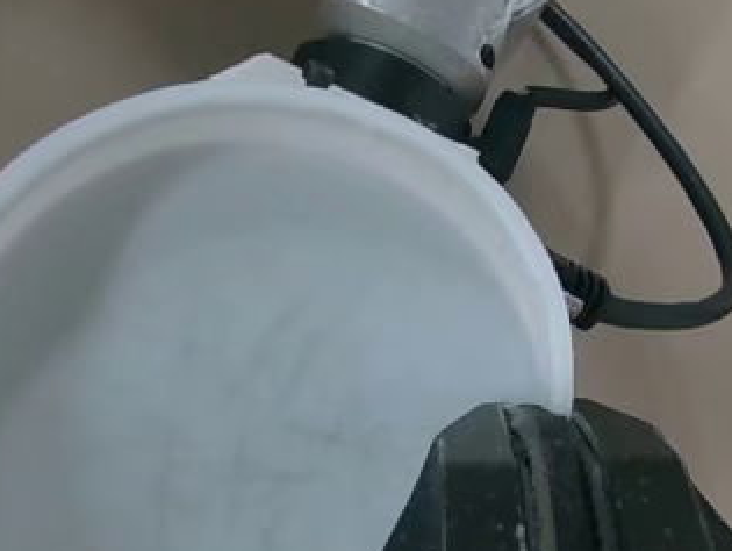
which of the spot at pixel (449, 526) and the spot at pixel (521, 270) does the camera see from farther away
the spot at pixel (521, 270)
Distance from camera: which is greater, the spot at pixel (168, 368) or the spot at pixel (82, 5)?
the spot at pixel (82, 5)
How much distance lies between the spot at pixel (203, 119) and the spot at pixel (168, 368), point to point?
1.1 inches
